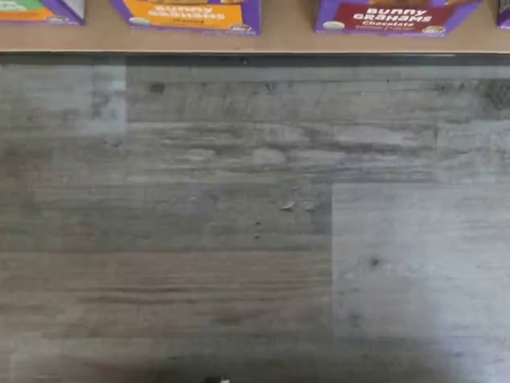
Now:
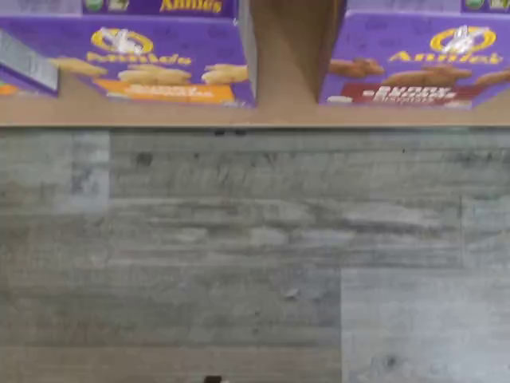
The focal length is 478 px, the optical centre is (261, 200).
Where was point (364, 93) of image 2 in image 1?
[355, 17]
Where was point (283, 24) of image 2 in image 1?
out of view
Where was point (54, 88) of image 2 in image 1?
[81, 14]
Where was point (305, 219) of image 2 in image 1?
[301, 141]
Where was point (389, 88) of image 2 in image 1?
[375, 11]
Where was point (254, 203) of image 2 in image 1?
[256, 127]
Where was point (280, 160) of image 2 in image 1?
[279, 89]
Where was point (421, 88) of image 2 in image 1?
[403, 11]
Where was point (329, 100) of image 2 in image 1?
[325, 25]
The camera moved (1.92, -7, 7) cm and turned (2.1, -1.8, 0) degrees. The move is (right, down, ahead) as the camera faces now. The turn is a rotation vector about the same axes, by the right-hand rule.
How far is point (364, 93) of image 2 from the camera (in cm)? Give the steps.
In image 1: (355, 17)
Lens distortion: small
With the camera's turn undone = (355, 17) rotated by (-2.1, 1.8, 0) degrees = (369, 36)
Disparity in y = 36 - 93 = -57 px
Pixels from centre = 36 - 200 = -164 px
Depth = (focal length * move down - pixels from centre * move ahead) / disparity = (478 * (-7) - (-164) * 7) / (-57) = (-3346 - (-1148)) / (-57) = -2198 / (-57) = 38.6 cm
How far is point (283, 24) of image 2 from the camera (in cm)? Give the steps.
In image 1: out of view, so can't triangulate
Depth ~ 44.5 cm
